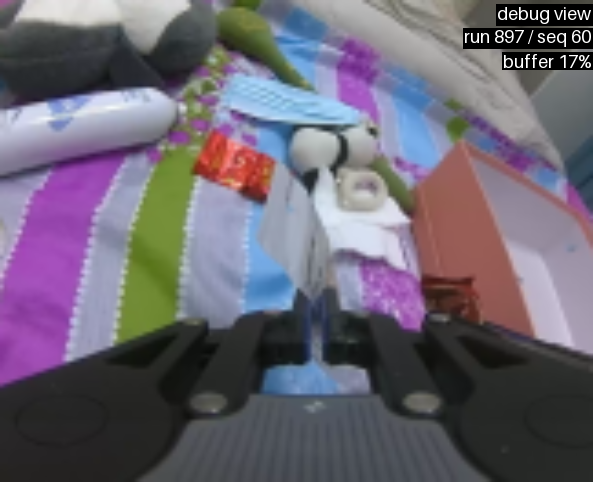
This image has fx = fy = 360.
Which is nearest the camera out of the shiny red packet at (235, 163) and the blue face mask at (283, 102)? The shiny red packet.
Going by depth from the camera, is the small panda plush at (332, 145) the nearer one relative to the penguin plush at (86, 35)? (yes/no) No.
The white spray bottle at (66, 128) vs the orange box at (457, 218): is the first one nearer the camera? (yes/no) Yes.
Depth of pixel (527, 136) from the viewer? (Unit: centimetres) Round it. Approx. 80 cm.
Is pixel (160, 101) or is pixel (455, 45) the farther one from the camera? Pixel (455, 45).
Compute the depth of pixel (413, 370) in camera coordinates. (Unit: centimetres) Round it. Approx. 7 cm.
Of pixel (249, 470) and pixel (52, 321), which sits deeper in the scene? Pixel (52, 321).
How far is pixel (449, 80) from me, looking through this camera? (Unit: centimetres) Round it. Approx. 69 cm.
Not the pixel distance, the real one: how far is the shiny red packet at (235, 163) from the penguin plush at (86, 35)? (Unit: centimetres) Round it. Approx. 22 cm.
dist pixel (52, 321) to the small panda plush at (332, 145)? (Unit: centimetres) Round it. Approx. 34 cm.
